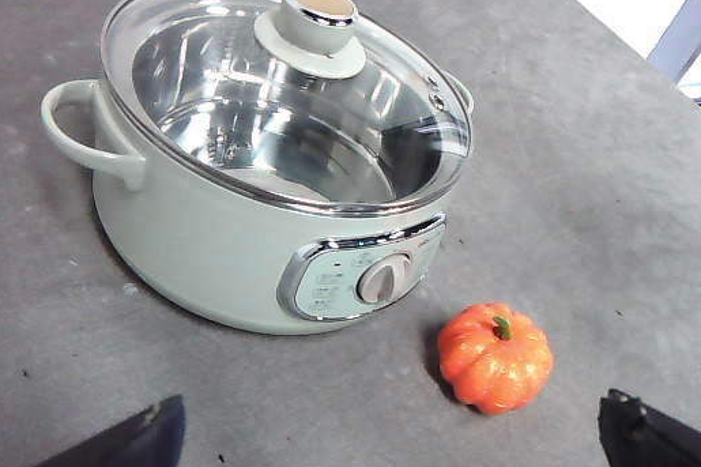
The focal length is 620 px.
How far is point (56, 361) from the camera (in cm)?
37.8
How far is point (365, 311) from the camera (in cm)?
41.2
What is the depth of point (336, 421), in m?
0.414
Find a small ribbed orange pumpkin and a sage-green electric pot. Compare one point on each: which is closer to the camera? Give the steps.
Small ribbed orange pumpkin: at (494, 357), depth ≈ 43.1 cm
Sage-green electric pot: at (208, 247), depth ≈ 36.0 cm
Compare the depths: 36.0 < 43.1
Closer: sage-green electric pot
